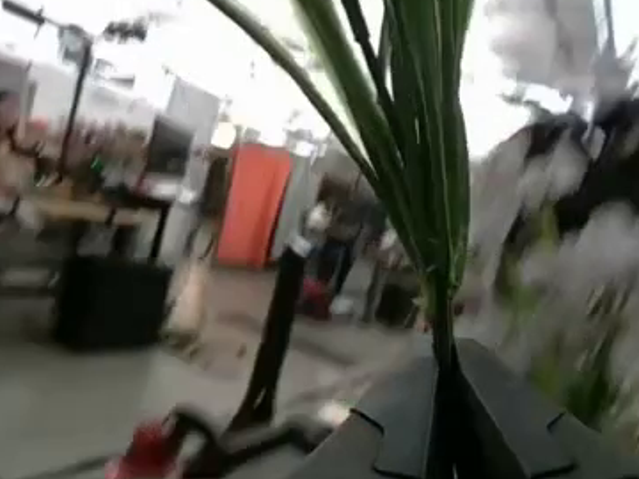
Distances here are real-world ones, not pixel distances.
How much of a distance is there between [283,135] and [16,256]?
8.471 feet

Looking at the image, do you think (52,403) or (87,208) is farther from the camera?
(87,208)

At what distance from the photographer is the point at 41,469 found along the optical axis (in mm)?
2255

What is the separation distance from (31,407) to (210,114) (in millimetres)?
2733

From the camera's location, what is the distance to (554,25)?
4.01 metres

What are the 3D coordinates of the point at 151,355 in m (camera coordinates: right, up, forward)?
(-1.067, -0.755, 3.830)

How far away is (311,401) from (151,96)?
8.246ft

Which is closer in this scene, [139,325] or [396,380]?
[396,380]

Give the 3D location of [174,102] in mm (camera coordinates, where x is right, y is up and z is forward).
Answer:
(-1072, 1033, 4564)

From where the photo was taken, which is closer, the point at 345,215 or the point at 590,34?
the point at 590,34

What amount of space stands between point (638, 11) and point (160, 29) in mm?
3273

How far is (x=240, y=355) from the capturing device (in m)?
4.30

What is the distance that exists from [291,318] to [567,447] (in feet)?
9.39

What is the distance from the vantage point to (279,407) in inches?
133.64

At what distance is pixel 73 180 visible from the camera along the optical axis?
13.483 feet

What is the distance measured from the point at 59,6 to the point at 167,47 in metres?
0.76

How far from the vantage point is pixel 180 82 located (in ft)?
15.05

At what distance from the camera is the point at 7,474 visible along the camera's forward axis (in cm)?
218.6

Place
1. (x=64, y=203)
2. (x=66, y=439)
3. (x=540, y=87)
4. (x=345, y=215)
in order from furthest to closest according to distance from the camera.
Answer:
(x=345, y=215) → (x=540, y=87) → (x=64, y=203) → (x=66, y=439)

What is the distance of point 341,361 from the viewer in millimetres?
4683

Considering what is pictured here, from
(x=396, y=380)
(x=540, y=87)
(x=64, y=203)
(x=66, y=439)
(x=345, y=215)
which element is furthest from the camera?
(x=345, y=215)

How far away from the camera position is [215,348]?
14.148 ft

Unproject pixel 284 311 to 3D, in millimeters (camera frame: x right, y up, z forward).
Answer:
(-162, -356, 2860)
